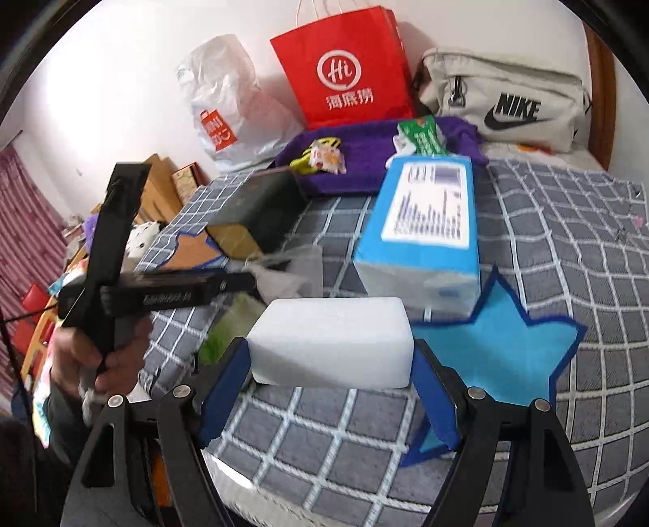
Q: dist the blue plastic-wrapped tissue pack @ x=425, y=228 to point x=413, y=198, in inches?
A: roughly 1.5 in
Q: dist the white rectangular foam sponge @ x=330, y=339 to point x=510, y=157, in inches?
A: roughly 15.6 in
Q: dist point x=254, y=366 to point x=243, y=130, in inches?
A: roughly 19.2 in
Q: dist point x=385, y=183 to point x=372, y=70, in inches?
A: roughly 11.8 in
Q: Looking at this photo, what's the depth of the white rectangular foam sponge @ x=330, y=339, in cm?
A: About 11.0 cm from the camera.
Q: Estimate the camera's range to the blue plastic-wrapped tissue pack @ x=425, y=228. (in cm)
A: Looks like 16.9 cm.
